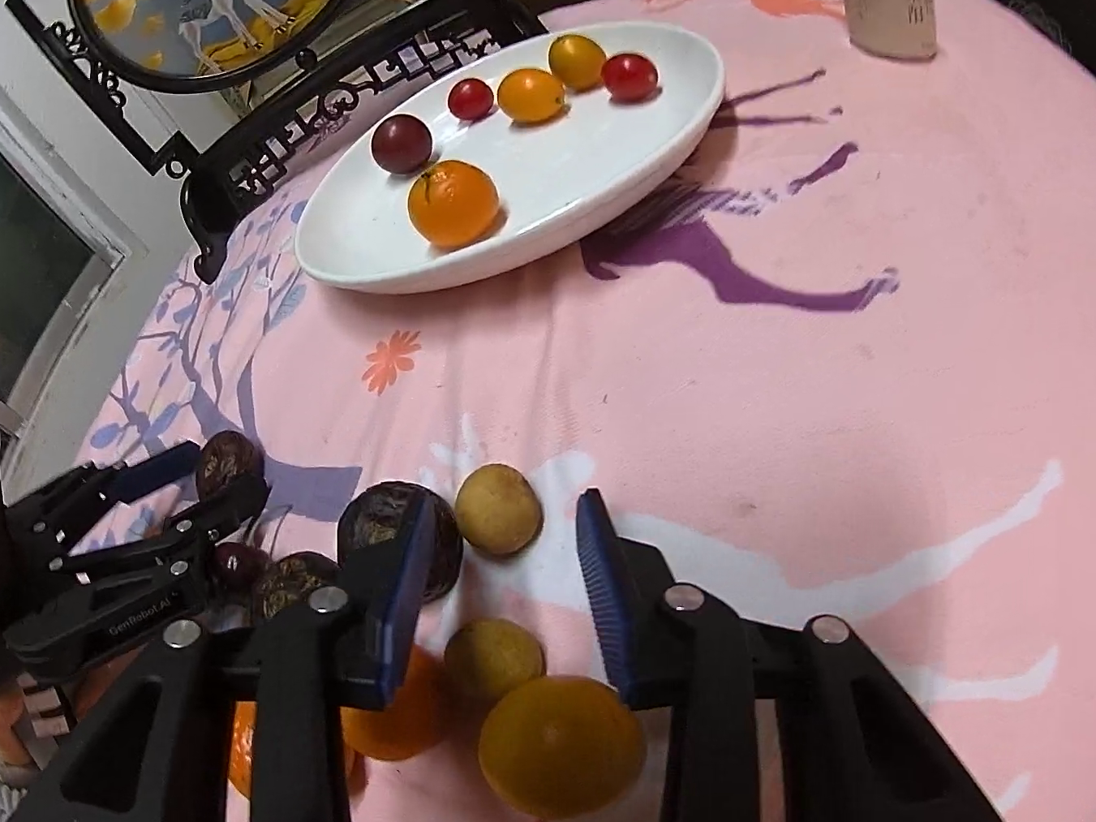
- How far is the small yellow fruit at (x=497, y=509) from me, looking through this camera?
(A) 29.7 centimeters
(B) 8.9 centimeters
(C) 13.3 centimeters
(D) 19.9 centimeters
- C
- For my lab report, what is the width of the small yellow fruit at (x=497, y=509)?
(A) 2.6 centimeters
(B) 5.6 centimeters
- A
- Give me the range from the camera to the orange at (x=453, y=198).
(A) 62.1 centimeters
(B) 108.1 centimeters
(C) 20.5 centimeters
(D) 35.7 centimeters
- C
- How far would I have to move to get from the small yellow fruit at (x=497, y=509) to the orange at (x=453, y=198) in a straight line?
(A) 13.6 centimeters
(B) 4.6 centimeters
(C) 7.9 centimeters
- A
